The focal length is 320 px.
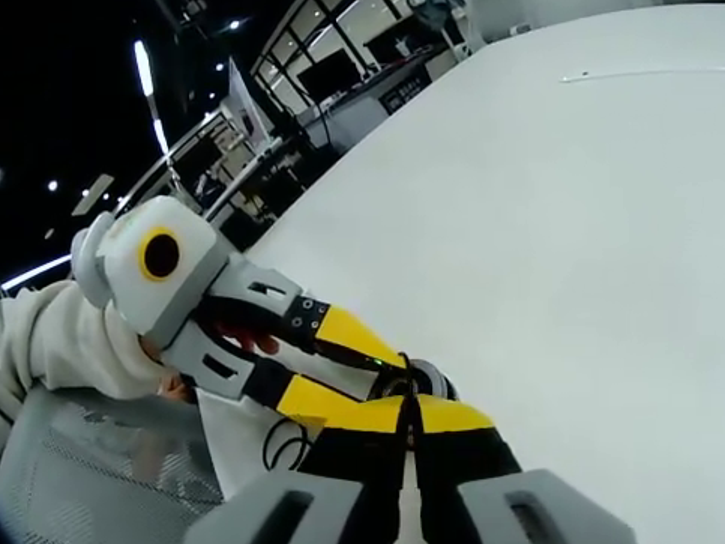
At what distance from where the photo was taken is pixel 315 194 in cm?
56.3

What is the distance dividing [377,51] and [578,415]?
3.314 m

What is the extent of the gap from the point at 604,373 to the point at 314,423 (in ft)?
0.420

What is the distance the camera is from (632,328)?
0.101 metres

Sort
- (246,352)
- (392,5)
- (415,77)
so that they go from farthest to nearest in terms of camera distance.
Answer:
(392,5) > (415,77) > (246,352)

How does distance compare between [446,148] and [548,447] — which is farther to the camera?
[446,148]

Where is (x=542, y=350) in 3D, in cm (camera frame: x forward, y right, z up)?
(12.8, 8.2, -3.8)

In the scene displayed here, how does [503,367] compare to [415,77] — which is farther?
[415,77]

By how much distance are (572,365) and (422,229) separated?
0.177m

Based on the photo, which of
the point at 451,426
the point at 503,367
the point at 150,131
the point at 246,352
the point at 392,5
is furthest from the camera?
the point at 150,131

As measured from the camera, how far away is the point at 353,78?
8.060 feet

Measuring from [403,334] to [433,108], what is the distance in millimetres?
496

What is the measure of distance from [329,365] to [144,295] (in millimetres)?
132

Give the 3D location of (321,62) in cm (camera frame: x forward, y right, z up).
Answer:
(230.0, -40.1, 177.9)

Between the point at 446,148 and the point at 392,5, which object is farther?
the point at 392,5

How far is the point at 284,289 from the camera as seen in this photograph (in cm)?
17.7

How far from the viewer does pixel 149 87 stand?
2.521 meters

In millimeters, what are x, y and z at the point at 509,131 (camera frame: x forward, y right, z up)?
(294, 157, 152)

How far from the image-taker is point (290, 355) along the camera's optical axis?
0.258 metres

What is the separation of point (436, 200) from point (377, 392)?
19.5cm

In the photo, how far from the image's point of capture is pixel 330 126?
230.5 centimetres

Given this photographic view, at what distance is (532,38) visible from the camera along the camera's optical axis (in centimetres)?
58.6

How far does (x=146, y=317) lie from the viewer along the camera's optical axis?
140 mm
